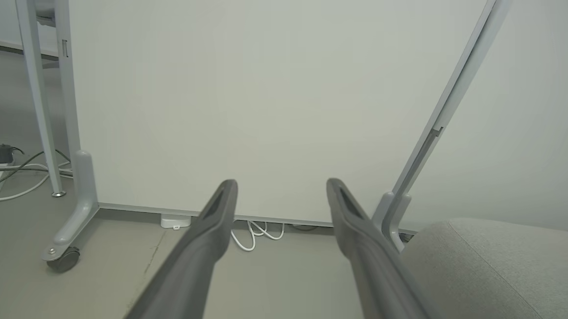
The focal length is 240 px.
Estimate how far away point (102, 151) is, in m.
0.63
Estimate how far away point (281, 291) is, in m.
0.68
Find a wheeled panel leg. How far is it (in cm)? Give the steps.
Location: (86, 209)
Endpoints: (62, 255), (91, 161)
Apparent span = √((91 − 62)² + (255 − 161)²) = 98 px
Physical span ≈ 24.6 cm
Distance = focal length × physical span ÷ apparent span = 240 × 24.6 ÷ 98 = 60.2 cm
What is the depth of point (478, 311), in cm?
42.4
